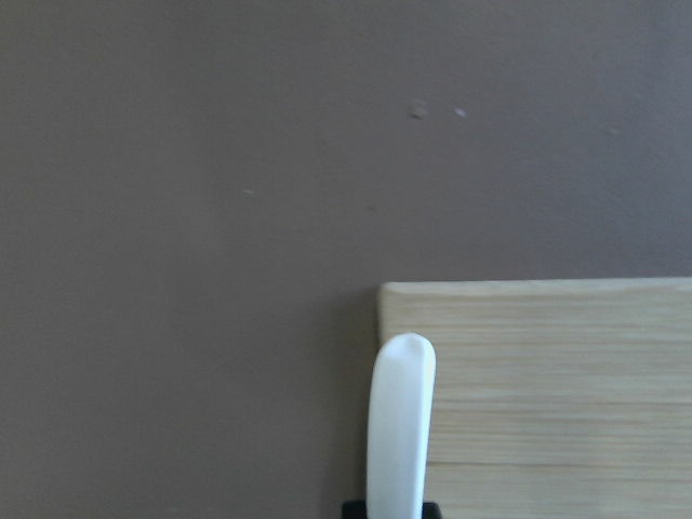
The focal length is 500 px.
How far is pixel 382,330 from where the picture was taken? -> ~18.0 cm
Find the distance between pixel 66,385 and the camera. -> ~21.3 cm
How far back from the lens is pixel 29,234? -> ~21.0 cm
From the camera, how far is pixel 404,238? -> ~19.4 cm
